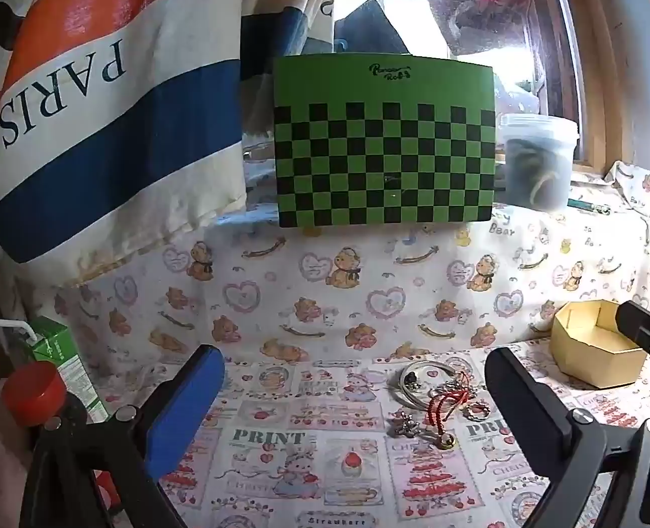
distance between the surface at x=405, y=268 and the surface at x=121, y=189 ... 24.5 cm
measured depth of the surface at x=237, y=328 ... 28.6 cm
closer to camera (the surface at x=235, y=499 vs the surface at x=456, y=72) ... the surface at x=235, y=499
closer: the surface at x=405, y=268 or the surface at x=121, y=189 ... the surface at x=121, y=189
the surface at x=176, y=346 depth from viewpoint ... 29.8 cm
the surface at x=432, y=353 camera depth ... 29.9 cm
